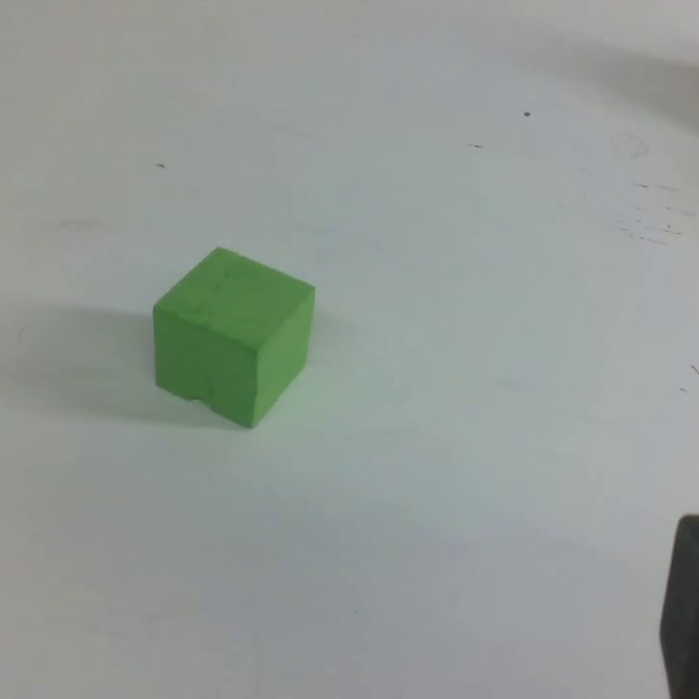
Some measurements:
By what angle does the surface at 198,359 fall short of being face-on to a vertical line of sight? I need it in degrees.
88 degrees
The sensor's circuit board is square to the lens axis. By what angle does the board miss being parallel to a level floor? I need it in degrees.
47 degrees
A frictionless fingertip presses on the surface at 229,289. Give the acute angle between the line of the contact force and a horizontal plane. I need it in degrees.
89 degrees
